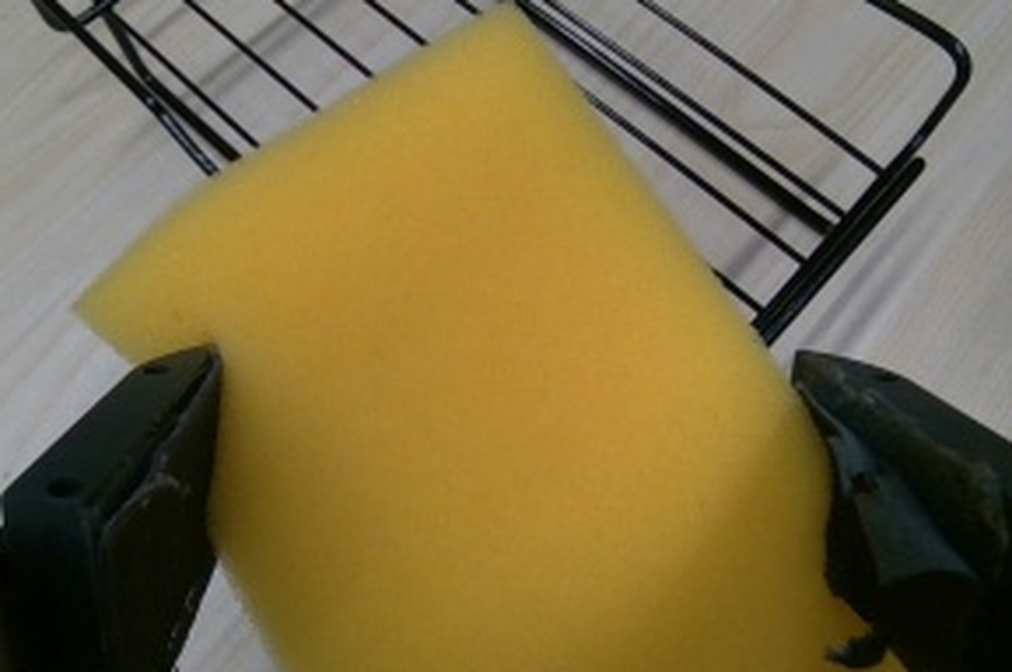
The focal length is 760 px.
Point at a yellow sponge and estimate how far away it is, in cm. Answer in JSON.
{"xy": [523, 481], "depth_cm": 9.3}
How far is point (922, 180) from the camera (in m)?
0.228
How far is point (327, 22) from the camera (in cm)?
25.3
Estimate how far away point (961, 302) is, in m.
0.215
